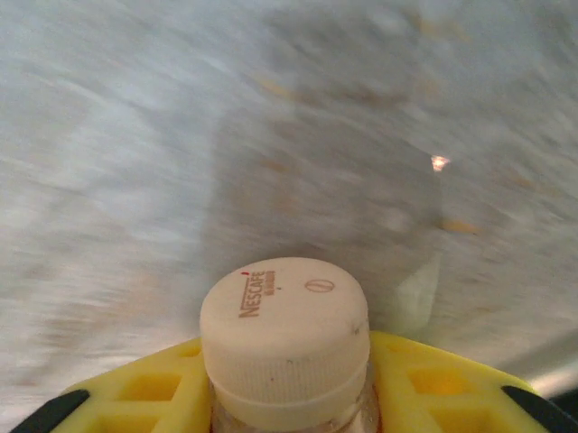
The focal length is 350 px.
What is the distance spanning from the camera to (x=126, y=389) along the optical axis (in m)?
0.07

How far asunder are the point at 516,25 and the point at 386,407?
0.239 feet

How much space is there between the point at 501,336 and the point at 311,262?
2.12 inches

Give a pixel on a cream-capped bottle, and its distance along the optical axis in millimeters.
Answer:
[284, 329], 64 millimeters

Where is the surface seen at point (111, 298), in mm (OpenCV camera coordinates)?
(-50, 23, 98)

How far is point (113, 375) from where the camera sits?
2.72 inches

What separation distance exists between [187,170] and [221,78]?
22 mm

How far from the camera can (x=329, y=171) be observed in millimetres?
76

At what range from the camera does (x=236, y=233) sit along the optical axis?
8.5cm

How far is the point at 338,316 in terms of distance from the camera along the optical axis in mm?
66

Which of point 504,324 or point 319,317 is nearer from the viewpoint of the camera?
point 319,317

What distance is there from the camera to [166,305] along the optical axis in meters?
0.10

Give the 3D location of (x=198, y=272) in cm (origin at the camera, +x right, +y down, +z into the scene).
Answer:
(-2.4, 1.4, 9.1)

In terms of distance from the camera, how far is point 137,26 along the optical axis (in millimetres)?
69

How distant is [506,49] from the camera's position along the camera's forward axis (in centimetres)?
6.3

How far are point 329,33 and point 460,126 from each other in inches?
1.23
